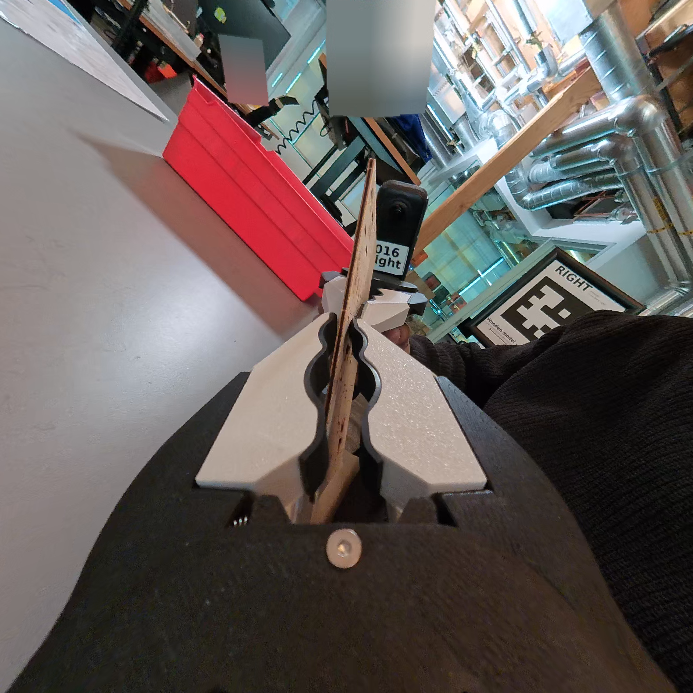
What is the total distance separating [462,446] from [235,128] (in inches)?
17.38

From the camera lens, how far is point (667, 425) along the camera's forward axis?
0.737 feet

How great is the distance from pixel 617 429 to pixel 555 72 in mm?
3293

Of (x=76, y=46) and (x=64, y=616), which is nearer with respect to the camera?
(x=64, y=616)

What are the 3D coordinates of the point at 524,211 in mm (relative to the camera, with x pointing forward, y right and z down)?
(3850, 2310, -1753)

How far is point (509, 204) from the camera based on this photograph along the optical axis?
3852 millimetres

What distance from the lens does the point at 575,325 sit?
355 mm

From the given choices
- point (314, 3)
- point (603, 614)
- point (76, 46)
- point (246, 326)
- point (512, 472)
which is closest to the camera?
point (603, 614)

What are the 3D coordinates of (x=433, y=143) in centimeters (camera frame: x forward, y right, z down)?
(475.3, 139.3, -325.1)

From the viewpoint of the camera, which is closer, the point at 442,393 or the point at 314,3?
the point at 442,393

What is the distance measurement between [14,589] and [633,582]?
0.306m

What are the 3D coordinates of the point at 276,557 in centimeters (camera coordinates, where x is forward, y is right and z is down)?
(4.9, -1.2, 3.5)

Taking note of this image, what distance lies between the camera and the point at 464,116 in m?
4.178

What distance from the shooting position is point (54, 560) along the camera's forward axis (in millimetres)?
96

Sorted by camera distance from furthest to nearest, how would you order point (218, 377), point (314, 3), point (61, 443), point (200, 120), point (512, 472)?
point (314, 3)
point (200, 120)
point (218, 377)
point (61, 443)
point (512, 472)

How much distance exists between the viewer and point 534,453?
0.875ft

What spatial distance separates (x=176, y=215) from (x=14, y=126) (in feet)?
0.391

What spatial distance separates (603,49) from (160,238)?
305.0 centimetres

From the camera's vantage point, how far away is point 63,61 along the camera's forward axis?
0.360 m

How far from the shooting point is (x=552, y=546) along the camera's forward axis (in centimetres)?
5.4

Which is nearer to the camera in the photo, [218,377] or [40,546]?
[40,546]

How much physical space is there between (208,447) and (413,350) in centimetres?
31.2

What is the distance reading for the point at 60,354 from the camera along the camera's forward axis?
139 mm
